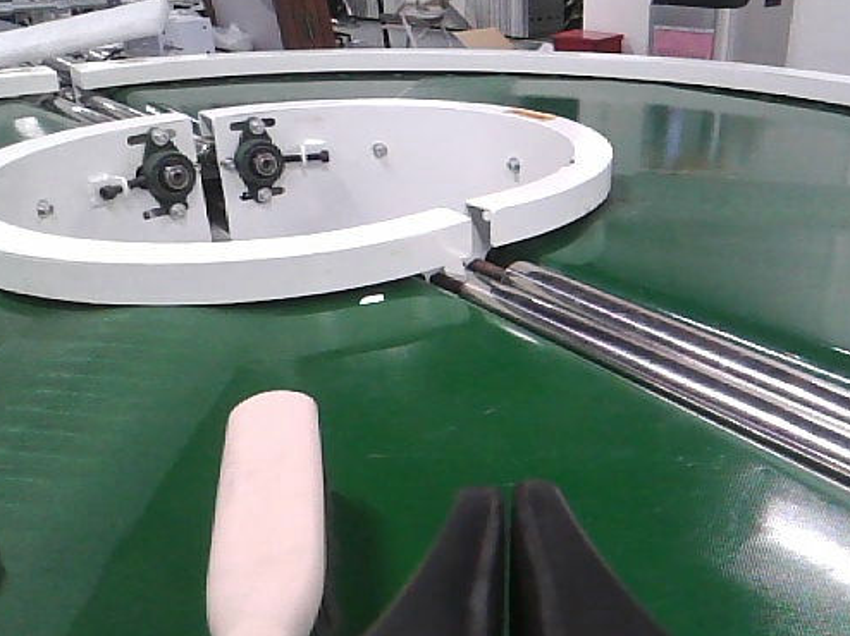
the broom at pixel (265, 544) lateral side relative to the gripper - left
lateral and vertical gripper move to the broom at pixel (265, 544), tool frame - left by 7.7 cm / down by 9.5 cm
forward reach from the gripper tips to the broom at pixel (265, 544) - 13.6 cm
